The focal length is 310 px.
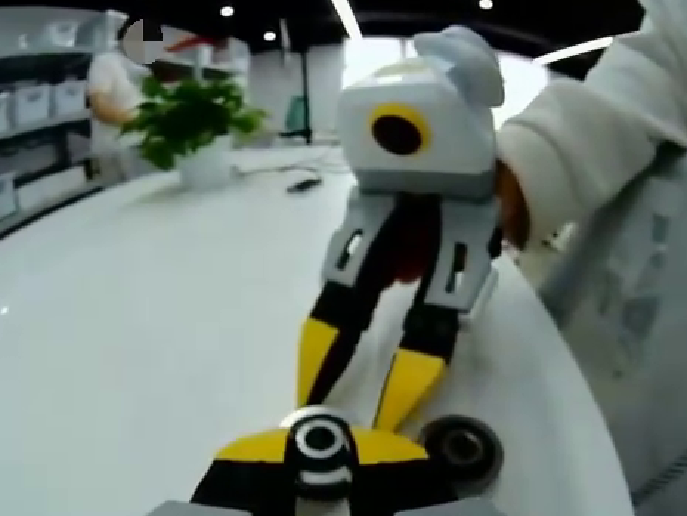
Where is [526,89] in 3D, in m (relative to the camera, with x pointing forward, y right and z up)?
(4.109, 3.138, 2.885)

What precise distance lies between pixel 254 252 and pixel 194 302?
0.356 ft

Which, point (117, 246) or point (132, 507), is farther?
point (117, 246)

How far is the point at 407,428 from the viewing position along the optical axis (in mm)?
141

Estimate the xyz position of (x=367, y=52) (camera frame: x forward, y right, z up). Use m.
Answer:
(4.432, 0.466, 3.423)

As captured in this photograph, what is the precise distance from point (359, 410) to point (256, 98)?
5526 millimetres

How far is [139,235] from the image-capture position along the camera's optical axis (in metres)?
0.407

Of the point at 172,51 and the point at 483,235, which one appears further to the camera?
the point at 172,51

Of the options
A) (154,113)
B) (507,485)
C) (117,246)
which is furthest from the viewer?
(154,113)

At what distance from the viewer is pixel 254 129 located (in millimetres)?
713

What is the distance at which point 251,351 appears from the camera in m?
0.192

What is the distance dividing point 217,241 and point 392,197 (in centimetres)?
27.0

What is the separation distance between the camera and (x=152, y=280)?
10.90 inches

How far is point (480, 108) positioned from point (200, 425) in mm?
209

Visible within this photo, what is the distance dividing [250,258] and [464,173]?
9.78 inches

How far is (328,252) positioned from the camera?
0.573 feet

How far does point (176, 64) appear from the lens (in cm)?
247.0

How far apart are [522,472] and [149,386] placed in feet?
0.702

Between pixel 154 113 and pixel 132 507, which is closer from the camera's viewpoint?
pixel 132 507

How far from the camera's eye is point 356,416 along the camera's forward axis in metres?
0.148

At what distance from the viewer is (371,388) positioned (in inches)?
6.56

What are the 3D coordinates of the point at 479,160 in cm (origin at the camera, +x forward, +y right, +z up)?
(12.8, 6.2, 4.4)

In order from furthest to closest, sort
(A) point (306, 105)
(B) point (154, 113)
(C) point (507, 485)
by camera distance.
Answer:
1. (A) point (306, 105)
2. (B) point (154, 113)
3. (C) point (507, 485)
